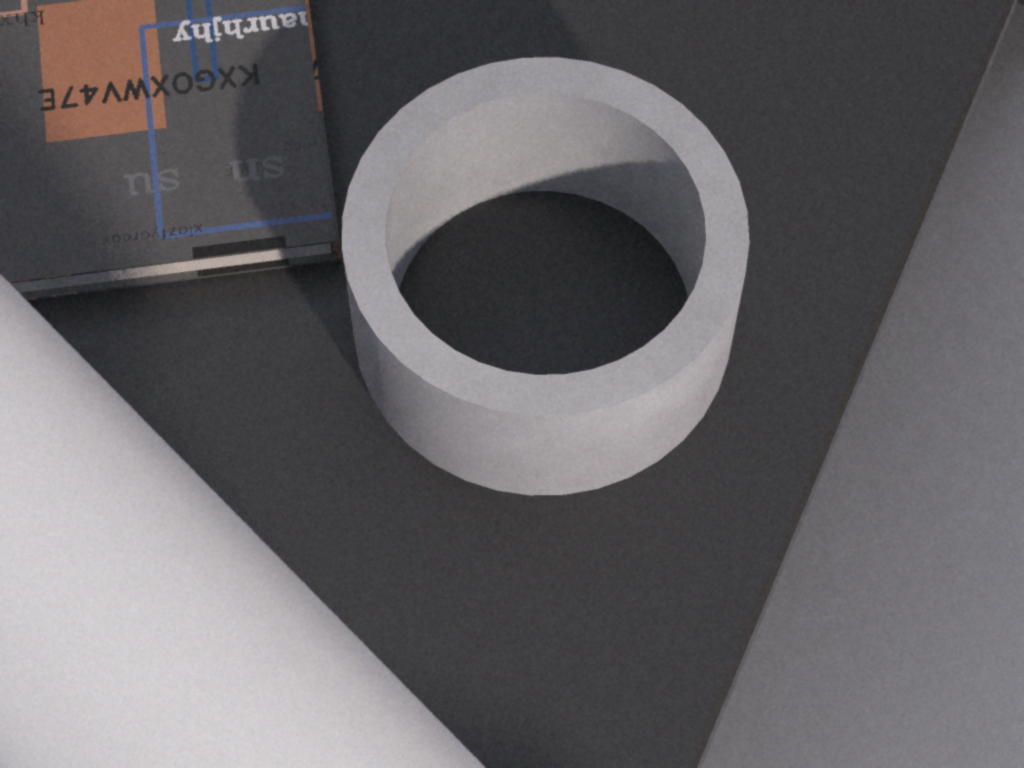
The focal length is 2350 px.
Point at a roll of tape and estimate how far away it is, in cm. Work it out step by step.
Pixel: (563, 151)
Endpoints: (545, 58), (545, 494)
Span in the image = 494 − 58 = 436 px
Physical span ≈ 10.7 cm
Distance = focal length × physical span ÷ span in the image = 2350 × 10.7 ÷ 436 = 57.7 cm
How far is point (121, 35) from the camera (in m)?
0.620
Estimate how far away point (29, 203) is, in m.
0.599
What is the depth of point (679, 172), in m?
0.568
